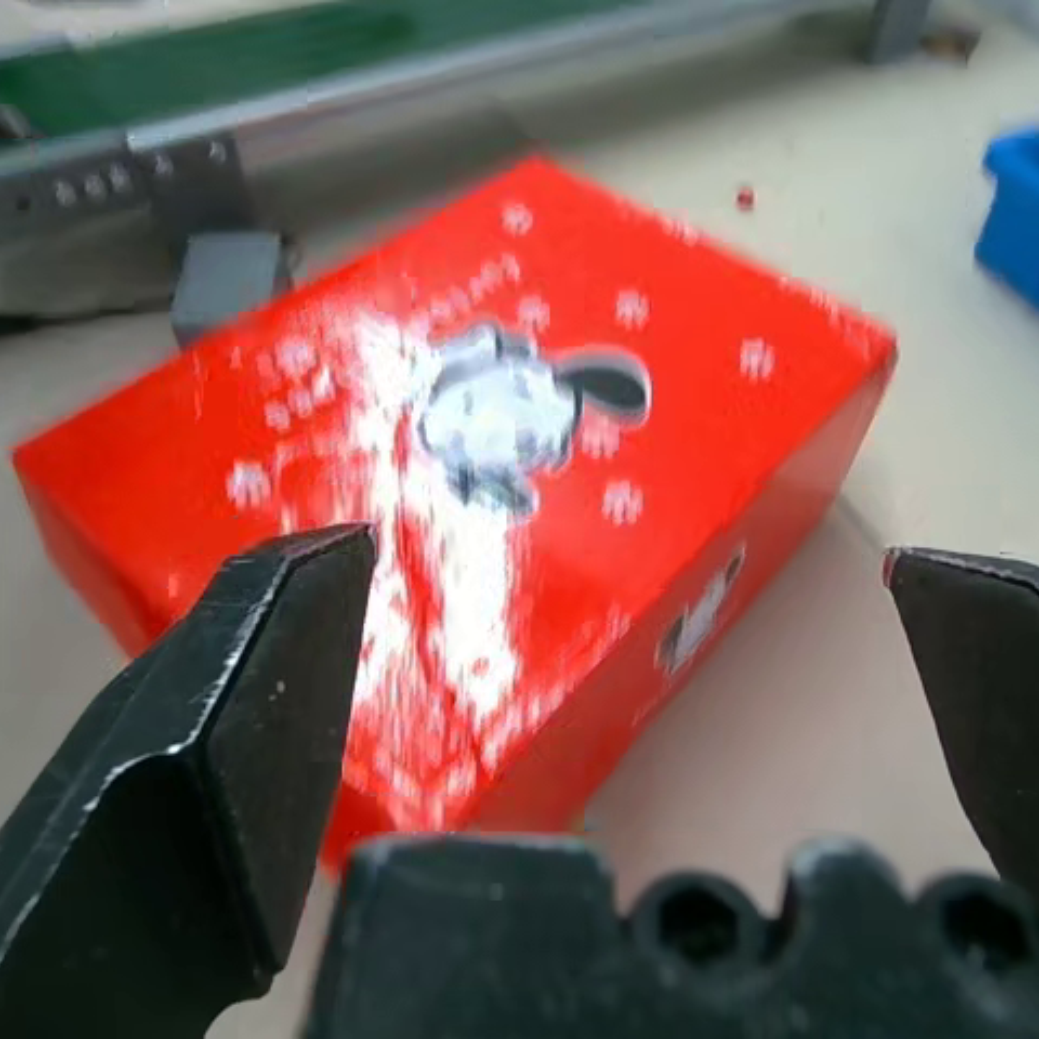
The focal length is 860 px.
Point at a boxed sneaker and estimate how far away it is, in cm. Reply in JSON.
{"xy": [587, 421], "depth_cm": 24.0}
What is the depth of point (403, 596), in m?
0.200
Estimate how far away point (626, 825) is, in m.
0.243
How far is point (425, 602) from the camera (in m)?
0.199
